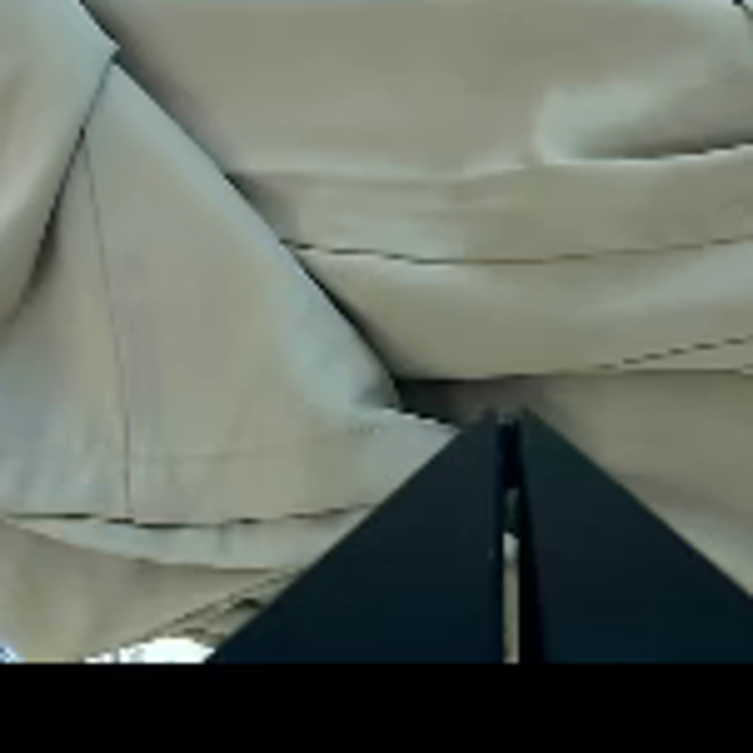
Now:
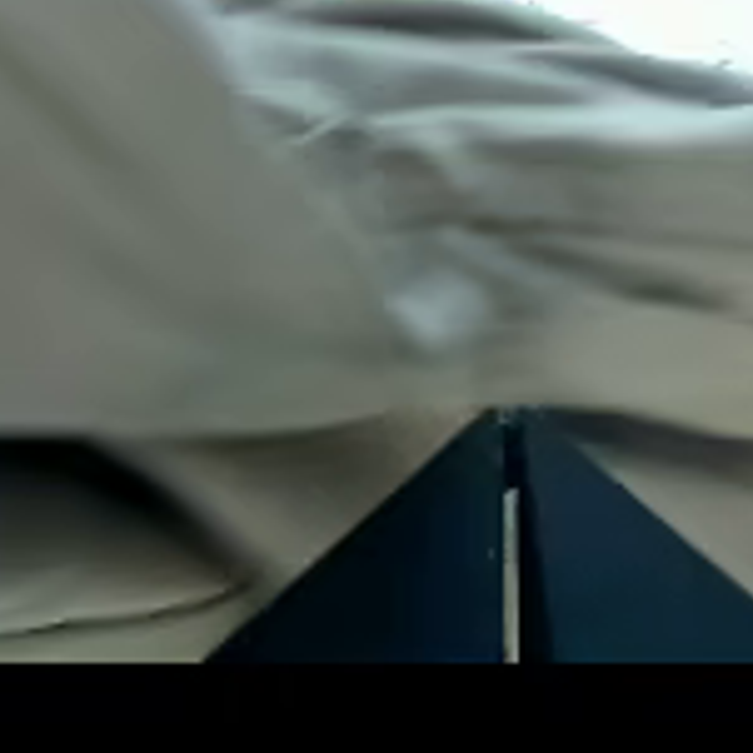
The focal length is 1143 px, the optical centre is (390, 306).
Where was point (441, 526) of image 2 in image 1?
on the gripper
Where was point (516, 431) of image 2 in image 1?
on the gripper
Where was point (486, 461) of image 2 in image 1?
on the gripper
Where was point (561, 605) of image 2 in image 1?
on the gripper
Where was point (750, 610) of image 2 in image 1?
on the gripper
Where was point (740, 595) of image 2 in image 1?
on the gripper
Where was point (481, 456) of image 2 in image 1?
on the gripper
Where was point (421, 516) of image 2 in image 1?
on the gripper
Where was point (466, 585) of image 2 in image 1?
on the gripper
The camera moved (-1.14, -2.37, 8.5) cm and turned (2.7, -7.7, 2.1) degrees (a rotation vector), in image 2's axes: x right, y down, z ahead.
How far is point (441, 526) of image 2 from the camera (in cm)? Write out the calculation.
Same point in image 1: it moves with the camera, so can't triangulate
Depth ≈ 12.4 cm
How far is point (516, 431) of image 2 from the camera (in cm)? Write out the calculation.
Same point in image 1: it moves with the camera, so can't triangulate
Depth ≈ 15.6 cm
